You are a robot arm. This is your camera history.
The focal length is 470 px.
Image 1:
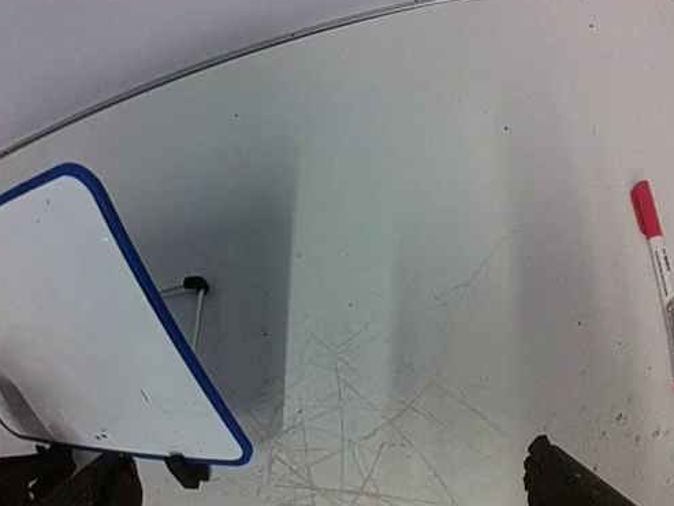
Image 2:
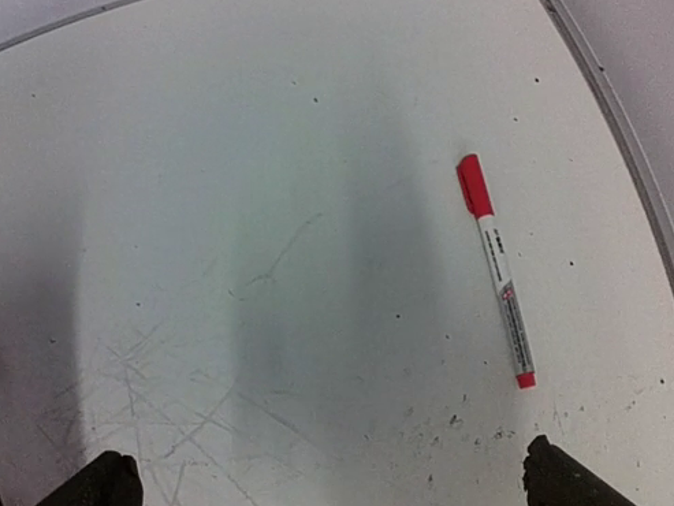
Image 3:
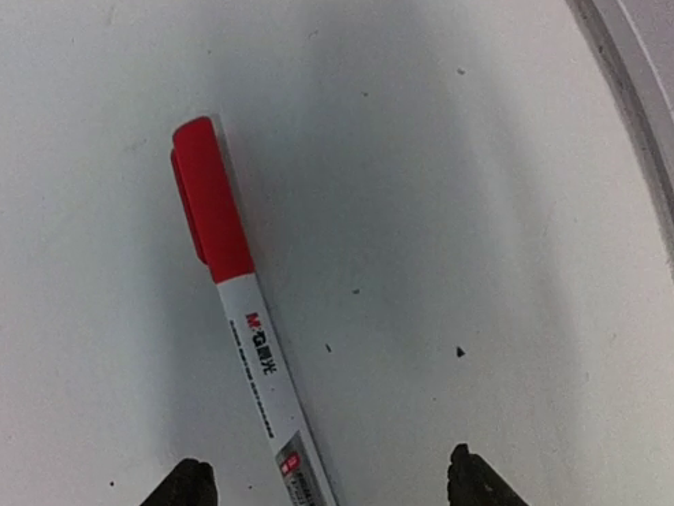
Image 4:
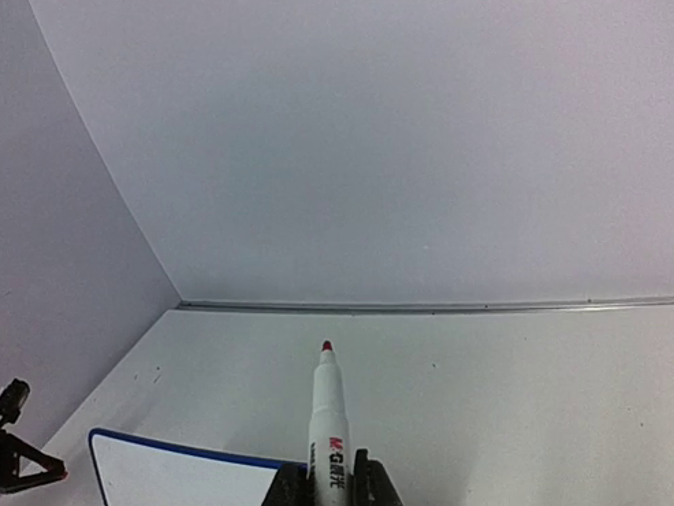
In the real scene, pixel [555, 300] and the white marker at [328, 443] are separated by 60.1 centimetres, point to point.
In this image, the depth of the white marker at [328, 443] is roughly 9.6 centimetres.
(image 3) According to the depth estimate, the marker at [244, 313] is 11.6 centimetres from the camera.
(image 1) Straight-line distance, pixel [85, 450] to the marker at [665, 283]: 44.4 centimetres.
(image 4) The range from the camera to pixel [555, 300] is 61.1 centimetres.
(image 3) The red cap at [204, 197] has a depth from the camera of 11.6 centimetres.
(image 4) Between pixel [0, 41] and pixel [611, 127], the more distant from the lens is pixel [0, 41].
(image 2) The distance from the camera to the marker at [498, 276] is 25.8 centimetres.
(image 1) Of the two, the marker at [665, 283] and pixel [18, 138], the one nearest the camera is the marker at [665, 283].
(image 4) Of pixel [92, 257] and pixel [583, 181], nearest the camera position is pixel [583, 181].
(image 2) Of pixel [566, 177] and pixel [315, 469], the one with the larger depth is pixel [566, 177].
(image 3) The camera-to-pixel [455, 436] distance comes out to 11.4 centimetres.
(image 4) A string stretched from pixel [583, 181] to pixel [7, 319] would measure 93.1 centimetres.
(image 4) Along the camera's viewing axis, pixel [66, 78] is 80.4 centimetres out.
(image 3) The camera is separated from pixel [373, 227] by 11.8 centimetres.
